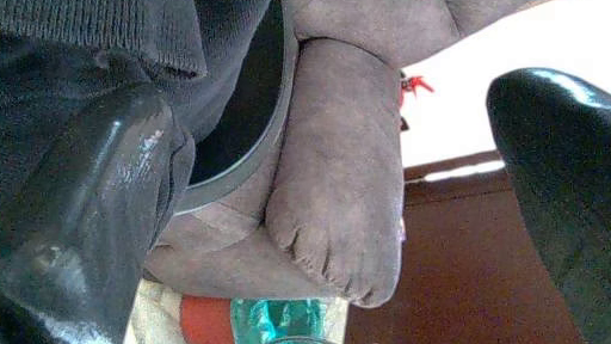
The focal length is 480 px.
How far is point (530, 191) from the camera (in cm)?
8.9
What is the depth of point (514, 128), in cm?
9.4
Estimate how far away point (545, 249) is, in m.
0.085
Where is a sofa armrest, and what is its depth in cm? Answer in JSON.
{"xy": [335, 204], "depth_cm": 80.8}
